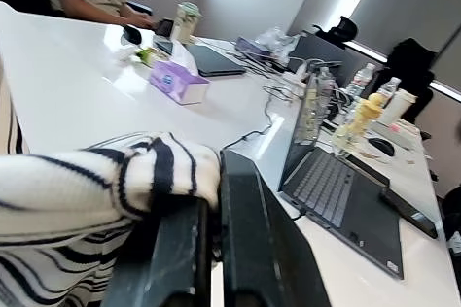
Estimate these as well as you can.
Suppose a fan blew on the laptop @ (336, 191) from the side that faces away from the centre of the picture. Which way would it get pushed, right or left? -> left
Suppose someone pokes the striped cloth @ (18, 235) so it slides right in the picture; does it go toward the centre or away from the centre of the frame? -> toward the centre
